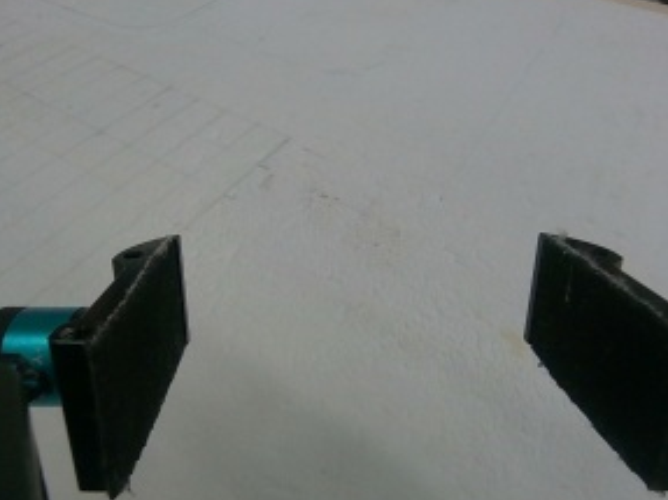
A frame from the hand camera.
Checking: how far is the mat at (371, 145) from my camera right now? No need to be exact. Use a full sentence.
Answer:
From the look of it, the mat at (371, 145) is 0.24 m from the camera.
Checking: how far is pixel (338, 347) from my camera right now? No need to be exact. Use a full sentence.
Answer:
From the look of it, pixel (338, 347) is 0.17 m from the camera.
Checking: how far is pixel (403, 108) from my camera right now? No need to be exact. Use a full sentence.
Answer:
From the look of it, pixel (403, 108) is 0.26 m from the camera.
